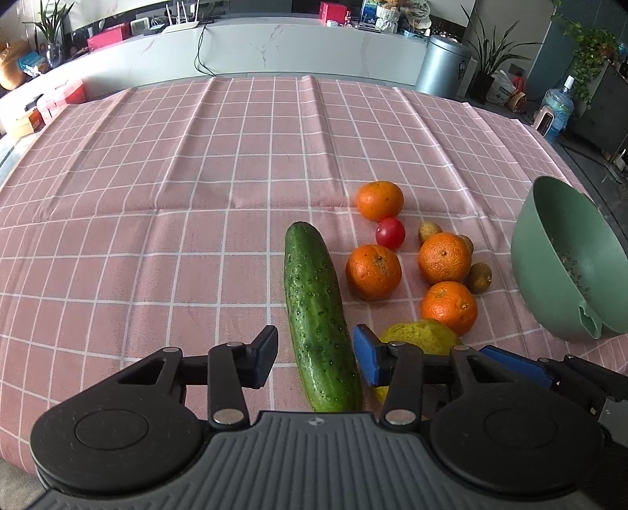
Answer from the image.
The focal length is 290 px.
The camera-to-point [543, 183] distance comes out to 0.25 m.
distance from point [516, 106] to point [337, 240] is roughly 2.39 m
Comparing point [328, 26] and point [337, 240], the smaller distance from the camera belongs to point [337, 240].
